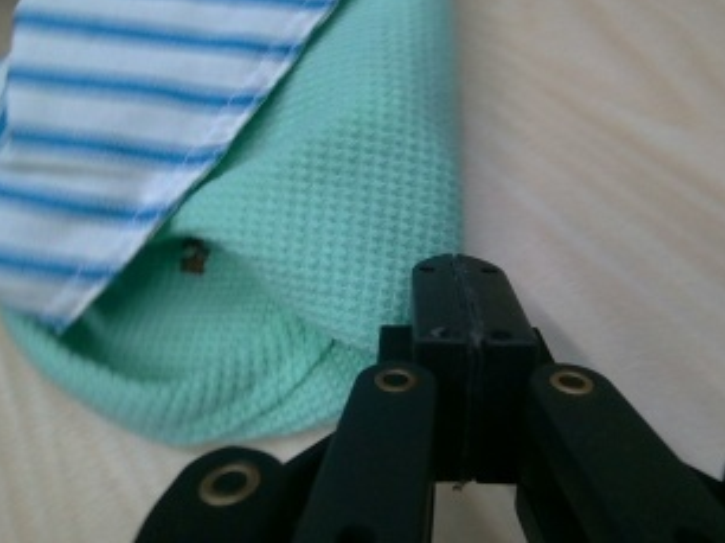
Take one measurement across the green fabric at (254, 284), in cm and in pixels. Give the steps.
Physical size ~ 11.7 cm
Endpoints: (113, 418), (454, 95)
Apparent size = sqrt((454 - 113)**2 + (418 - 95)**2) = 470 px
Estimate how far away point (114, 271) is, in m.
0.107
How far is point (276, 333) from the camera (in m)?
0.099
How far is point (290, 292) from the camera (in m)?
0.095
